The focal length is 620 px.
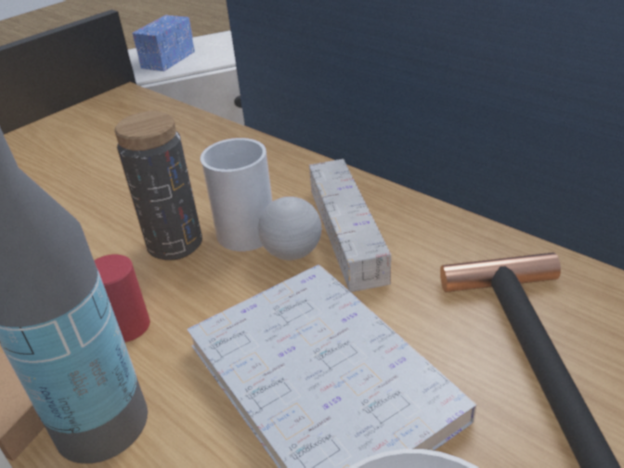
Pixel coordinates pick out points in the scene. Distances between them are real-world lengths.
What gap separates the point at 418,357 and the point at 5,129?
75.9 cm

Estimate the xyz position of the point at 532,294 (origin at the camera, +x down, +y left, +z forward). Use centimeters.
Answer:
(5.8, -21.1, 59.1)

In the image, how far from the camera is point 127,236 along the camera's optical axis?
0.714 m

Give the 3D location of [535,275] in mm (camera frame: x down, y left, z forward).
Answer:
(39, -213, 589)

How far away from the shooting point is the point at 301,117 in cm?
122.0

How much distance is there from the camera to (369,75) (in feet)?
3.440

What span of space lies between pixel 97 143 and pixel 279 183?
30.8 centimetres

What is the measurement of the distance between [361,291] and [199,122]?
455 mm

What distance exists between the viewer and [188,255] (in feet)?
2.214

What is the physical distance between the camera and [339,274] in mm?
634

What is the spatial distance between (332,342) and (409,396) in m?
0.084

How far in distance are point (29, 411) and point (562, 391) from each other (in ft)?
1.362

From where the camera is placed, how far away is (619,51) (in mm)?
758

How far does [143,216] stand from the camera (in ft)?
2.082

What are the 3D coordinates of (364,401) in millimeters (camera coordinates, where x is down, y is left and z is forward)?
(130, -41, 478)

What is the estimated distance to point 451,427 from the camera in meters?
0.468

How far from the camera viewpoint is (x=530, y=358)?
0.509 metres

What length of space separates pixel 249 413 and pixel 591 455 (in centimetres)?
24.7
